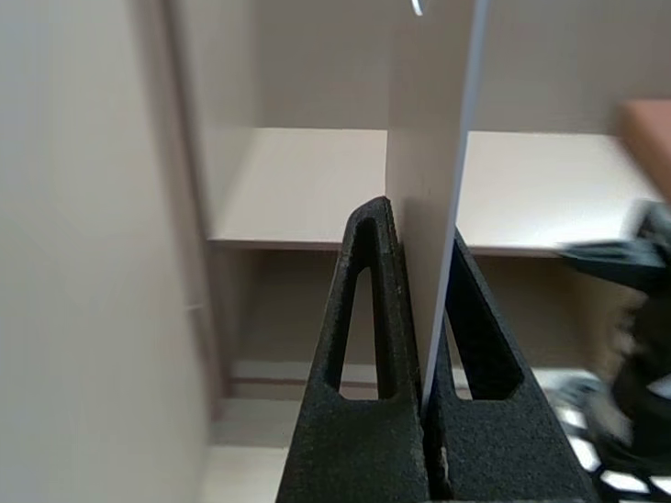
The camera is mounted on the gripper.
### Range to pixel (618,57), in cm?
129.1 centimeters

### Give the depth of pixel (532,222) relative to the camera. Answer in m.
1.144 meters

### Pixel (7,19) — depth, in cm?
46.6 centimeters

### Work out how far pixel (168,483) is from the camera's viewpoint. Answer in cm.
85.2 centimeters

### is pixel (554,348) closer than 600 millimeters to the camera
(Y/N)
N

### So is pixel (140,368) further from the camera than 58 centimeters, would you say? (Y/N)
Y

